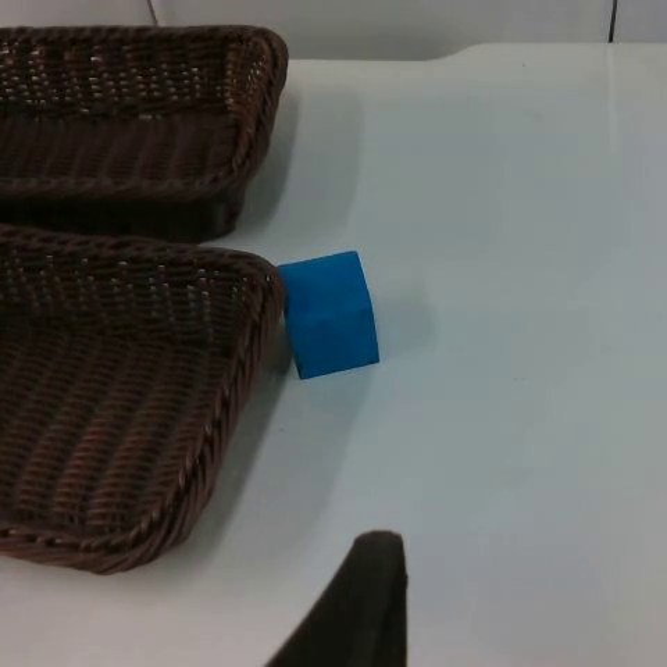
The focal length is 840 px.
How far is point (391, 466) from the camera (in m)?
0.46
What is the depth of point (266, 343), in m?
0.44
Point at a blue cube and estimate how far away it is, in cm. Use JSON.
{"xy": [328, 313], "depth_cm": 46.9}
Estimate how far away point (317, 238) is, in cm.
58.1
